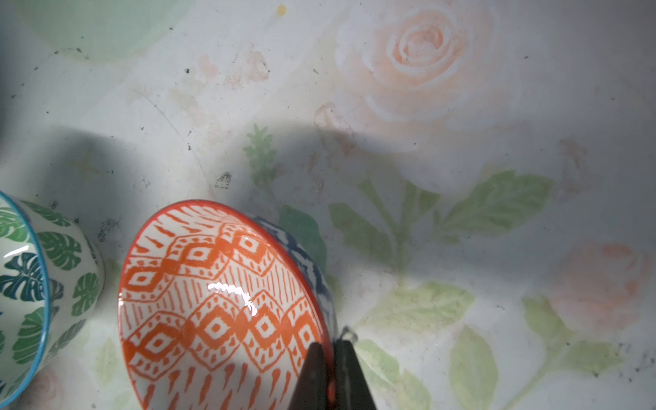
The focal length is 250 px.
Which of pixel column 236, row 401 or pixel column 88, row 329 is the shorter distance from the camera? pixel column 236, row 401
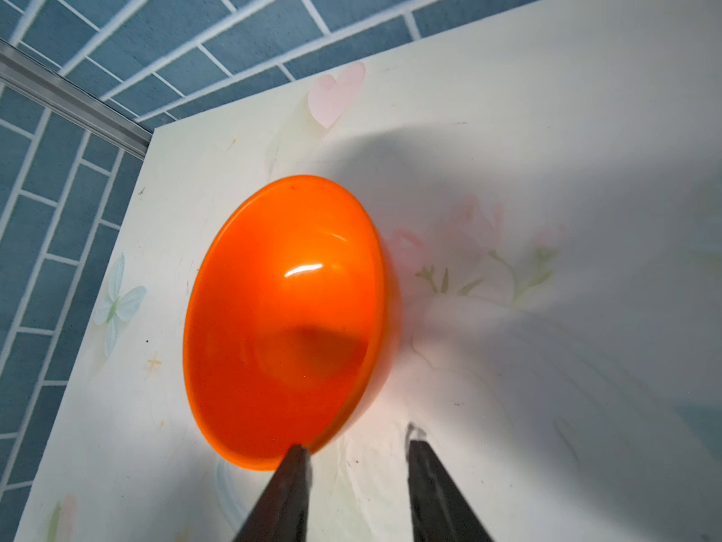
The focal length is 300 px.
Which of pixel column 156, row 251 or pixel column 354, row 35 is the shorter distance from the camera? pixel column 354, row 35
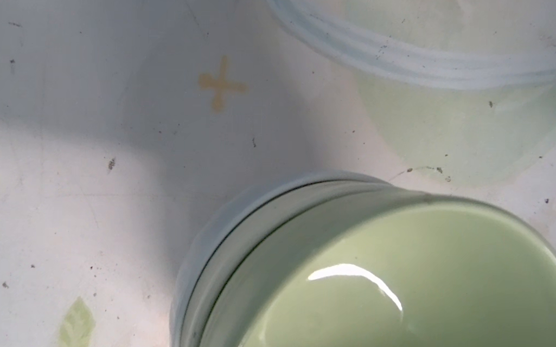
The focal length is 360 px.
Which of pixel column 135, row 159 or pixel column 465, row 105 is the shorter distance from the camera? pixel column 135, row 159
